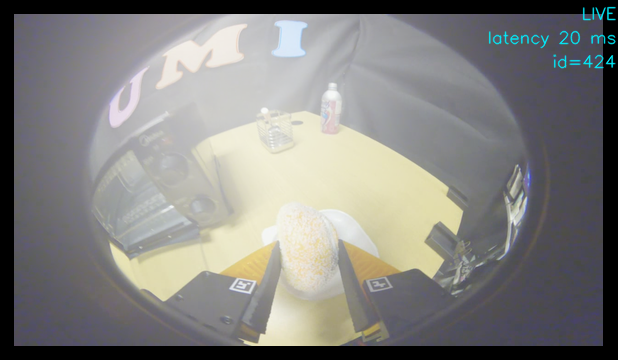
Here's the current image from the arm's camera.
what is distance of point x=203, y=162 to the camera around 152 mm
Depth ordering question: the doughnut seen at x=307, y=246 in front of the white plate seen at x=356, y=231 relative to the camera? yes
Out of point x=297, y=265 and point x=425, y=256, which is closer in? point x=297, y=265
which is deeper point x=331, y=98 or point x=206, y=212 point x=331, y=98
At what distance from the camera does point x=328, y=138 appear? around 469 mm
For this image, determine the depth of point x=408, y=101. around 504 mm
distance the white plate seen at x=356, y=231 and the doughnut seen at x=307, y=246 around 112 mm
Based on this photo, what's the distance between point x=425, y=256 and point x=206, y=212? around 346 mm
